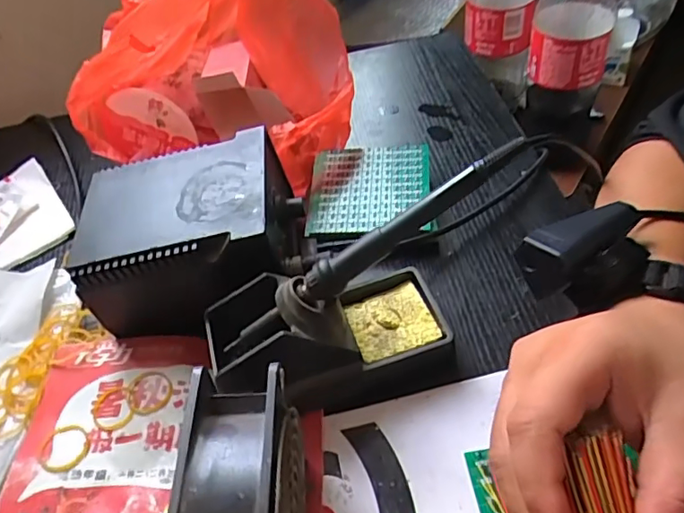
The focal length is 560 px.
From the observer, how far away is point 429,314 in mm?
378

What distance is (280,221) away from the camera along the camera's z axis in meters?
0.404

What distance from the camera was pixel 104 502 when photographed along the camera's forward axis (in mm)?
338

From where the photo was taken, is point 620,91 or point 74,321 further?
point 620,91

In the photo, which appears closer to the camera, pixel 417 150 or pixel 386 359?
pixel 386 359

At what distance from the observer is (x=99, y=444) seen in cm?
36.5

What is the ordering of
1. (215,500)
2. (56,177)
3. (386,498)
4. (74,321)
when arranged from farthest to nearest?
1. (56,177)
2. (74,321)
3. (386,498)
4. (215,500)

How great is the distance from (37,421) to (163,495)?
11.2cm

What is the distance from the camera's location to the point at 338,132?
49.2cm

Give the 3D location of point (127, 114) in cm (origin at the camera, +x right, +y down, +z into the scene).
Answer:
(-19.3, -12.8, 50.2)

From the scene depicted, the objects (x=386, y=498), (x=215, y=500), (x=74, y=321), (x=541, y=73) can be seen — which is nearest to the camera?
(x=215, y=500)

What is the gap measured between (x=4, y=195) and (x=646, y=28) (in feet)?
3.362

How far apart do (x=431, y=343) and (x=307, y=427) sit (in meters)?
0.097

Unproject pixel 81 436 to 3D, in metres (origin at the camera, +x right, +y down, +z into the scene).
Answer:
(-0.173, 0.119, 0.369)

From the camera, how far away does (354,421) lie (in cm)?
35.7

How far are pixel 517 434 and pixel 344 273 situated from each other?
0.147 meters

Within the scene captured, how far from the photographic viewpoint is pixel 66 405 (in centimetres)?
38.2

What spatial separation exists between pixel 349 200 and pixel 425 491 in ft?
0.758

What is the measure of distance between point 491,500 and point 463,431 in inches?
1.70

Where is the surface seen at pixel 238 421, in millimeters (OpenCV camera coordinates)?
(-46, 74, 251)

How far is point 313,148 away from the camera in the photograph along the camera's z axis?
51.2 cm

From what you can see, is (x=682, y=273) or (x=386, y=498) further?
(x=386, y=498)

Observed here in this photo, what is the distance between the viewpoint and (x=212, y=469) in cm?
22.7
